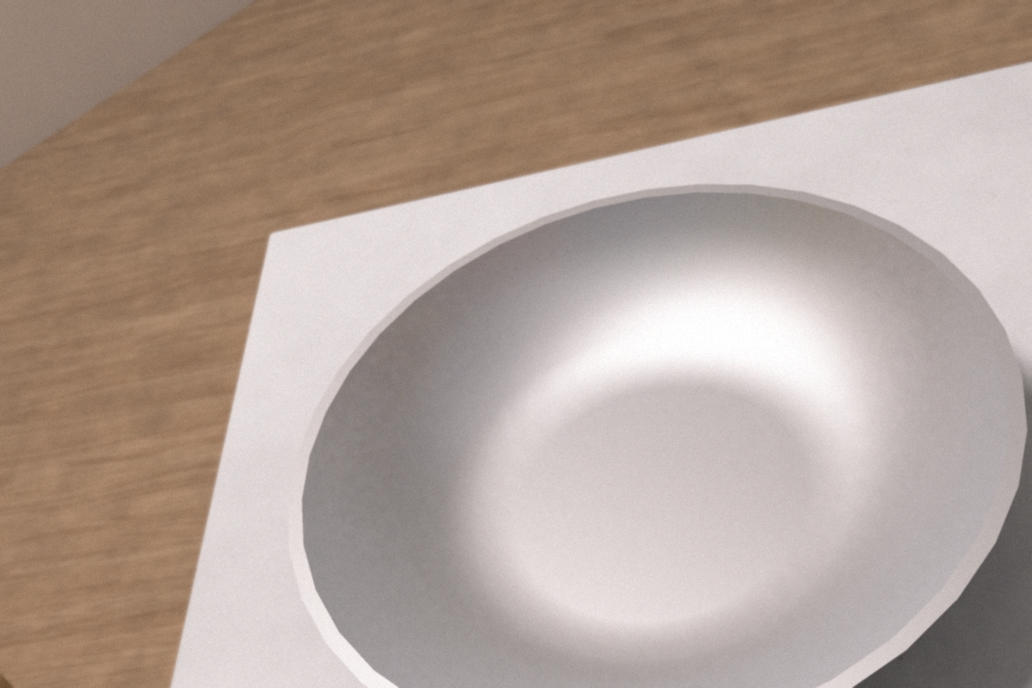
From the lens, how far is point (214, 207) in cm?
212.3

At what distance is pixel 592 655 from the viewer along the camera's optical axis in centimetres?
25.7

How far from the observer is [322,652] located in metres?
0.281

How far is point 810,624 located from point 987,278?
10.3 cm

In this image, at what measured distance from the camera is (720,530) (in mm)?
269

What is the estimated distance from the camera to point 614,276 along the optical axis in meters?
0.315

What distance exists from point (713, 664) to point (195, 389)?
1.636 m

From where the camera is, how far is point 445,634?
0.857ft

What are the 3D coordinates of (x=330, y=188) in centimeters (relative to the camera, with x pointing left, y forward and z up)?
(28.7, 207.0, 24.1)

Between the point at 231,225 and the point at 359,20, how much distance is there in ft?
1.848

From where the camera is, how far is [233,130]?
2279mm

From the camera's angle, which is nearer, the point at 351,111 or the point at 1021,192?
the point at 1021,192

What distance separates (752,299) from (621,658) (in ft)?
0.301

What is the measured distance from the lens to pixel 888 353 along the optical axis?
278mm

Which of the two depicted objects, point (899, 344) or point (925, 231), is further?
point (925, 231)

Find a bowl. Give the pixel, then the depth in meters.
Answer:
(661, 453), 0.288 meters

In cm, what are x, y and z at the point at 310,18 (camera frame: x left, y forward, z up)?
(38.2, 249.3, 60.8)

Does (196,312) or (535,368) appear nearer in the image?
(535,368)
